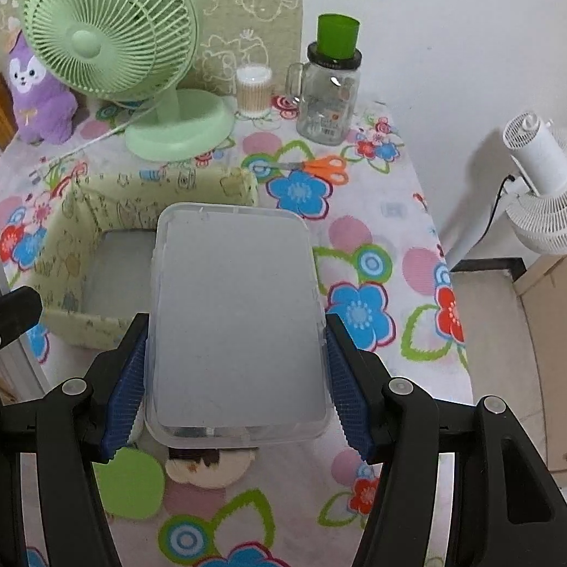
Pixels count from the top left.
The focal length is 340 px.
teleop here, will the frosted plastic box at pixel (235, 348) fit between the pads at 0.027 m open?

No.

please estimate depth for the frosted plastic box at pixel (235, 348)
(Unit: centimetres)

9.8 cm, roughly.

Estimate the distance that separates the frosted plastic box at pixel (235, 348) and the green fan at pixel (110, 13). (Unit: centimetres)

I get 30.8 cm.

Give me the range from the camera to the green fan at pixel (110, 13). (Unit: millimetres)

248 mm or so.

